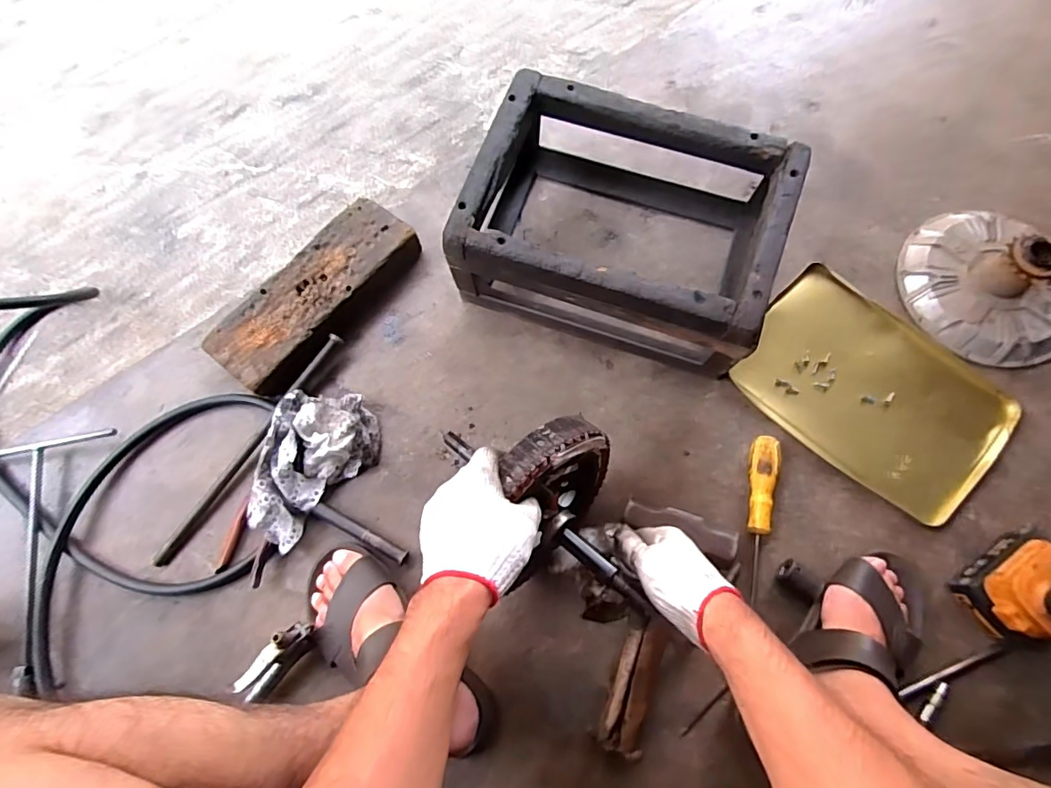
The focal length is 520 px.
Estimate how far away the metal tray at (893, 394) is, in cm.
64.0
